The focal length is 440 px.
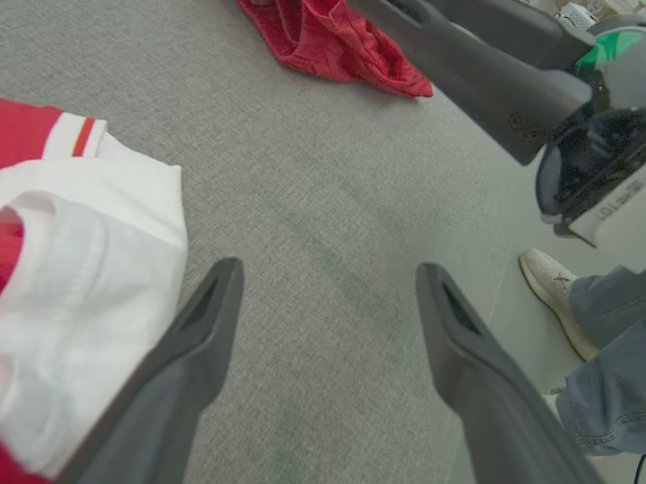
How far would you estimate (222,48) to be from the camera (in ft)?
0.920

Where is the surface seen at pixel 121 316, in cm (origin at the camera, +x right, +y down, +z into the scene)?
(-5.8, 2.2, 12.4)

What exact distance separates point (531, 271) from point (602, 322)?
0.144 meters

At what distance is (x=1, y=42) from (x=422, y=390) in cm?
26.9

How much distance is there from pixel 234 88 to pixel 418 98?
0.179m

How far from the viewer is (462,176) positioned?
0.351 metres

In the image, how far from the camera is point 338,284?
226 millimetres

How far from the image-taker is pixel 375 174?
0.291m

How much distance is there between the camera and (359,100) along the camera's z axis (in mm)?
328

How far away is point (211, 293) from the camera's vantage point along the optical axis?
93 mm

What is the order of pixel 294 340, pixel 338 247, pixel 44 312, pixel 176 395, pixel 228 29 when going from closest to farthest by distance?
pixel 176 395 < pixel 44 312 < pixel 294 340 < pixel 338 247 < pixel 228 29

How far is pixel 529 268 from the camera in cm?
82.5

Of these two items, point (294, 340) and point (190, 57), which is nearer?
point (294, 340)

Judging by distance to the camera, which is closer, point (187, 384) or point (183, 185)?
point (187, 384)

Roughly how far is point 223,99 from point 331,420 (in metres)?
0.183

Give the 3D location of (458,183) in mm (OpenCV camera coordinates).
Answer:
(106, -45, 343)

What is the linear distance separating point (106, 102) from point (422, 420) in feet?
0.732

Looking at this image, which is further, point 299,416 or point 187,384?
point 299,416

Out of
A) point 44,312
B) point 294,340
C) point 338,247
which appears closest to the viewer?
point 44,312

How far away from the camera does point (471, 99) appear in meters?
0.130

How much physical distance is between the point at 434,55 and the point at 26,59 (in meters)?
0.187

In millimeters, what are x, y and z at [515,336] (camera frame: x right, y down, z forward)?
(321, 159, 724)

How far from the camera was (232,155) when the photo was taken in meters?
0.230
